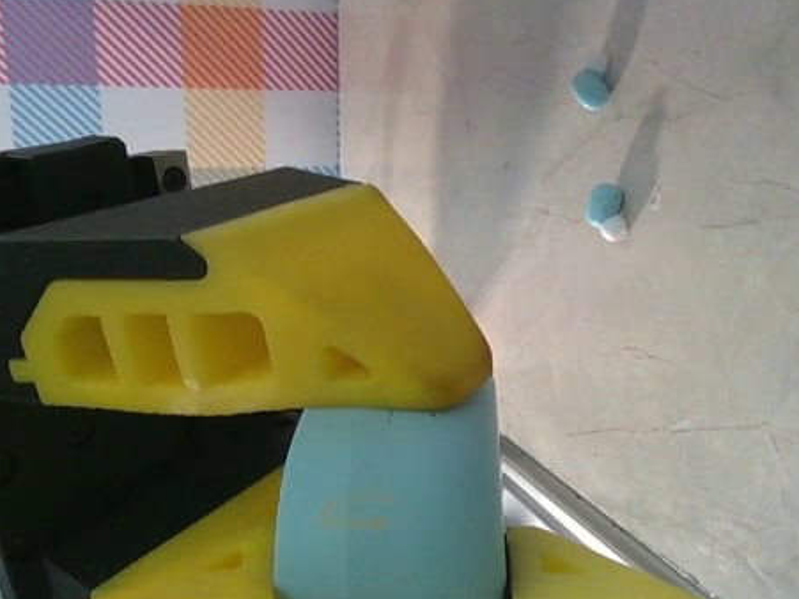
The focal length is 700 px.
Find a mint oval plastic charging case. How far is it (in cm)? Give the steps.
Location: (390, 516)
Edge pixels: (274, 559), (504, 552)
Apparent span = sqrt((504 - 274)**2 + (559 - 552)**2) = 230 px
True span ~ 2.6 cm
Depth = focal length * true span / apparent span = 700 * 2.6 / 230 = 7.9 cm
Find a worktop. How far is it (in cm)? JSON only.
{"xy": [748, 321], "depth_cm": 26.7}
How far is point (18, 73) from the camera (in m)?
0.710
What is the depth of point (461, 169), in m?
0.495
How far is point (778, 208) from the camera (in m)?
0.250
